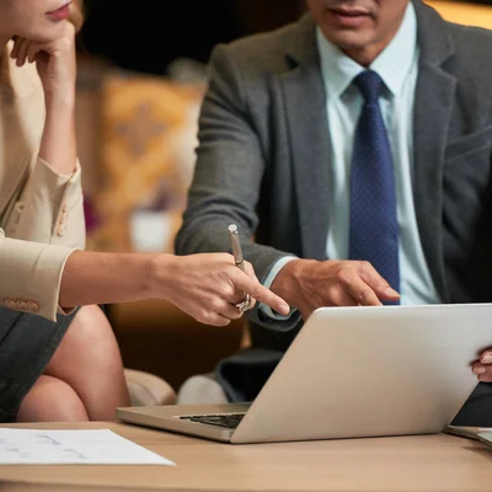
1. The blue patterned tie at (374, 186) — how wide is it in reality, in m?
0.071 metres
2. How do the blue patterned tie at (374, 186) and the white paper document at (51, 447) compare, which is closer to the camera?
the white paper document
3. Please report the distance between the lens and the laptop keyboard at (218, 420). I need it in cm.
236.9 centimetres
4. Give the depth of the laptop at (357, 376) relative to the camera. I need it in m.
2.260 metres
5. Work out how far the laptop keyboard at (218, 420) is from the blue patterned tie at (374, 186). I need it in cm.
77.2 centimetres
